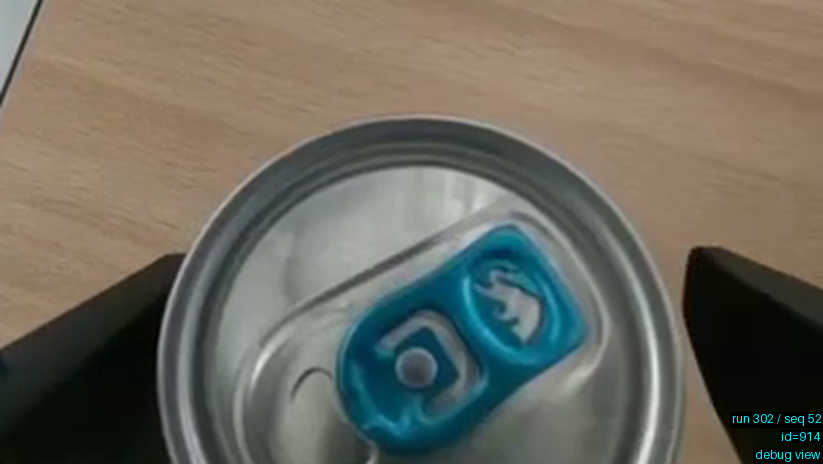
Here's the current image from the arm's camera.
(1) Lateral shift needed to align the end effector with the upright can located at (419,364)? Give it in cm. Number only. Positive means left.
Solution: 0.5
